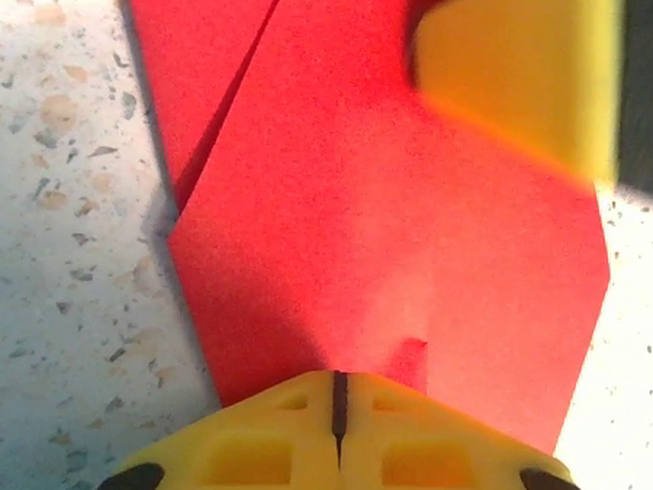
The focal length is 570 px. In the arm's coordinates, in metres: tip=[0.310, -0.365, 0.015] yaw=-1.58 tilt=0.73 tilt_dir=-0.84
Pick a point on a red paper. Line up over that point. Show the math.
Red paper: pixel (376, 213)
Spot straight below the gripper: (332, 400)
Error right in the image ≈ 0.008 m
Error up in the image ≈ 0.031 m
Image right, in the arm's axes = (cos(yaw), sin(yaw)) = (cos(-1.58), sin(-1.58)) = (-0.009, -1.000)
Image up, in the arm's axes = (-sin(yaw), cos(yaw)) = (1.000, -0.009)
Move = error right × image right + error up × image up = 0.008 × (-0.009, -1.000) + 0.031 × (1.000, -0.009) = (0.031, -0.008) m
New position = tip + move = (0.310, -0.365) + (0.031, -0.008) = (0.341, -0.373) m
Distance to move = √(0.031² + (-0.008)²) = 0.032 m
Lined up before moving (within 0.02 m)? 0.032 ≥ 0.02, so no
